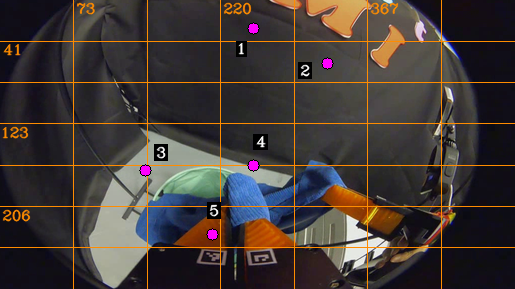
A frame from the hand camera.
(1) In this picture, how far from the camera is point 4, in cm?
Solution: 121.4 centimeters from the camera.
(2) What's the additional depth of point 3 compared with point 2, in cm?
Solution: 43.5 centimeters behind.
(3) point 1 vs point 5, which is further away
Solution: Point 1 is more distant.
